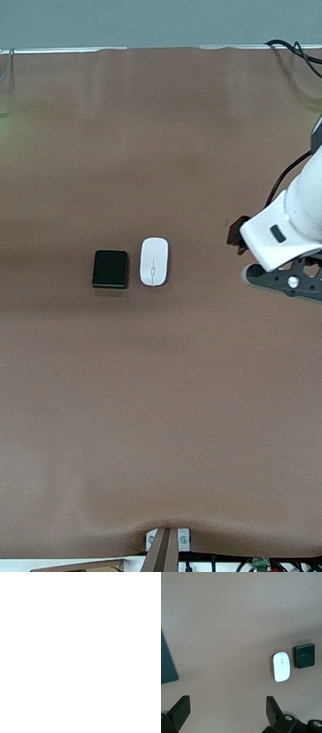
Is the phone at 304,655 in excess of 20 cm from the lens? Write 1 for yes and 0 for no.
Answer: 1
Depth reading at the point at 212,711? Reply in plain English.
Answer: The depth of the point at 212,711 is 49.3 cm.
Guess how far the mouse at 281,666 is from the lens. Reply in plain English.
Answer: Measured from the camera, the mouse at 281,666 is 46.4 cm away.
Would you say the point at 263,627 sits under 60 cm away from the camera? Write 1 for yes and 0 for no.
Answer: 1
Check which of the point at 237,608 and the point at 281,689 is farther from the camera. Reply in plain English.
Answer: In this photo, of the point at 237,608 and the point at 281,689, the more distant one is the point at 281,689.
